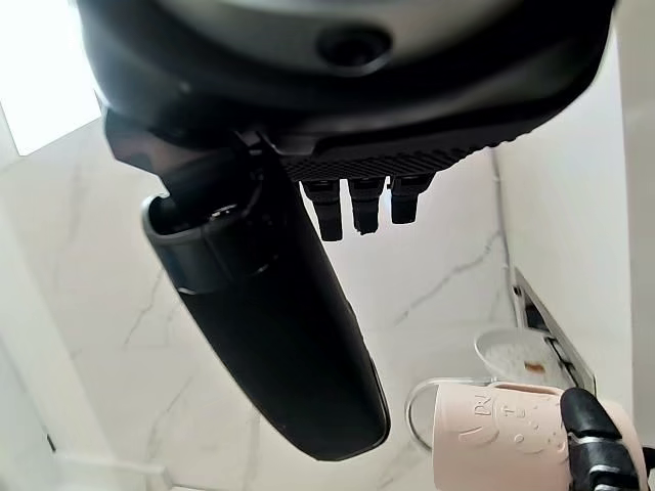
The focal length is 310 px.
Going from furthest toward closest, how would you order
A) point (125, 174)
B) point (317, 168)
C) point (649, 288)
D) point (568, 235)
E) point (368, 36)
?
point (125, 174), point (568, 235), point (649, 288), point (317, 168), point (368, 36)

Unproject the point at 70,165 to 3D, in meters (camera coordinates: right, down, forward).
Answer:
(-0.705, -0.252, 0.856)

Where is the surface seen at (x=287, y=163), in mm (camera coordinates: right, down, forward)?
(-8, -20, 65)

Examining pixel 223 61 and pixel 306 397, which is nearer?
pixel 223 61

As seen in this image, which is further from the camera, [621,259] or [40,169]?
[40,169]

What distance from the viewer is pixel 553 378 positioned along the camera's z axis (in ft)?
1.401

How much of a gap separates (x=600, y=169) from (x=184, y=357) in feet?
3.145

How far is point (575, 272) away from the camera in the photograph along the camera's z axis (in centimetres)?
34.7

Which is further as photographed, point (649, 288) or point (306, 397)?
point (649, 288)

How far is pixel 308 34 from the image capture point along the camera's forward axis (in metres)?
0.041

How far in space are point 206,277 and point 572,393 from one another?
0.138 metres

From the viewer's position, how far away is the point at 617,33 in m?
0.187

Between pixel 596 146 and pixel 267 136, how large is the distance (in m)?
0.303

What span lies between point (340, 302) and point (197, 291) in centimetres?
3.5

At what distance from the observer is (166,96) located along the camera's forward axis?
0.046 metres

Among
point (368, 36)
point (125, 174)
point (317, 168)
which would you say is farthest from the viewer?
point (125, 174)

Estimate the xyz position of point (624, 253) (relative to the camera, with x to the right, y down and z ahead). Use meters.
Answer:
(0.222, -0.002, 0.228)

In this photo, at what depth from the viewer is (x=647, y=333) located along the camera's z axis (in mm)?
228

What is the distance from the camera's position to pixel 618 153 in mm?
212

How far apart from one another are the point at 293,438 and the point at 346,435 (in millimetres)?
15

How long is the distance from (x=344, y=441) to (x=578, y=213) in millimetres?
343

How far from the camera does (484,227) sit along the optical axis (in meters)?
0.656

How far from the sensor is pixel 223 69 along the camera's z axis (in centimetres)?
4.3
